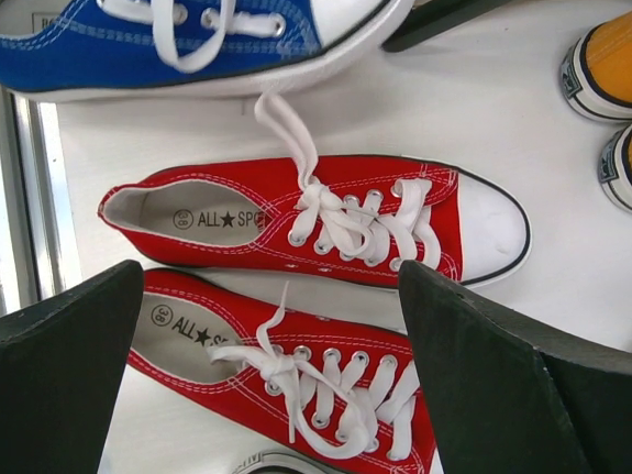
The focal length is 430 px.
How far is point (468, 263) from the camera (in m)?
0.249
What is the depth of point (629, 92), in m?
0.274
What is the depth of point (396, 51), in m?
0.312
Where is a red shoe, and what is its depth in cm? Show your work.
Pixel: (328, 386)
Edges: (267, 436), (307, 314)
Size in pixels = √((307 - 267)² + (436 - 314)²) = 128 px
Real size ≈ 6.7 cm
Depth = focal length × real size / size in pixels = 430 × 6.7 / 128 = 22.5 cm
